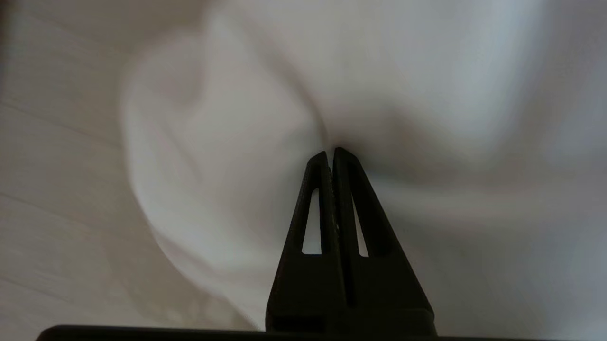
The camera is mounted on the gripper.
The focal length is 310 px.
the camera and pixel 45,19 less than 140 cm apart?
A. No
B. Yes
B
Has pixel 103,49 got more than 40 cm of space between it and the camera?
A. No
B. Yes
B
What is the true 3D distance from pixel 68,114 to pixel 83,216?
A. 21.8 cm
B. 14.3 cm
A
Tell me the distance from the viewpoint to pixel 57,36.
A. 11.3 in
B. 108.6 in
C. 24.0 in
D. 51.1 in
C
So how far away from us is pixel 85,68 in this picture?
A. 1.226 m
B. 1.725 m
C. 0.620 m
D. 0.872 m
C
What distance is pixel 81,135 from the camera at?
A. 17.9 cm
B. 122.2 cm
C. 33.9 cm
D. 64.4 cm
D
